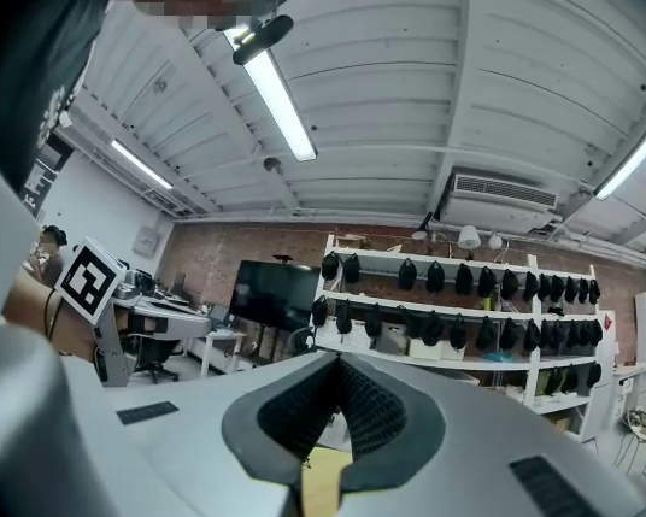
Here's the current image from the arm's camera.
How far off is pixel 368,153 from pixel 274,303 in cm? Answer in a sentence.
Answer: As the crow flies, pixel 274,303 to pixel 368,153 is 194 centimetres.
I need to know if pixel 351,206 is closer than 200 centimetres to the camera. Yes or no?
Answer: no
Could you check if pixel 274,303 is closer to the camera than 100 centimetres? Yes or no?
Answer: no
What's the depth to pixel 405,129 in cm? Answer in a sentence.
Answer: Along the camera's viewing axis, pixel 405,129 is 138 centimetres out.
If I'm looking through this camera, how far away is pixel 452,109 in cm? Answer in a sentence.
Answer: From the lens, pixel 452,109 is about 98 centimetres away.
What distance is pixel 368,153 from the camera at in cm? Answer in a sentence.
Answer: The camera sees pixel 368,153 at a depth of 178 centimetres.
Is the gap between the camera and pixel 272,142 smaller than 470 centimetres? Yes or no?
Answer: yes
